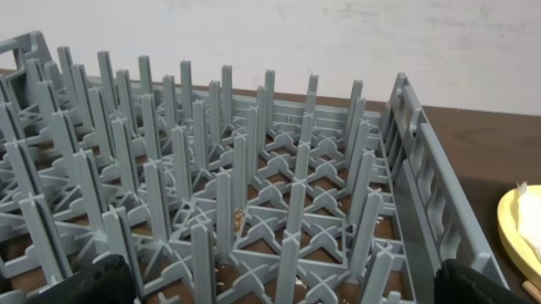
**Question:** I need the actual distance from the surface at 128,301 to the surface at 499,126, not the on-screen one. Spell it out.
**Answer:** sixty-two centimetres

**Question:** quick check: the surface at 241,205 or the surface at 321,65 closer to cam?
**Answer:** the surface at 241,205

**Question:** I'd like the distance from the camera to the surface at 499,126. Spell it out.
**Answer:** fifty-six centimetres

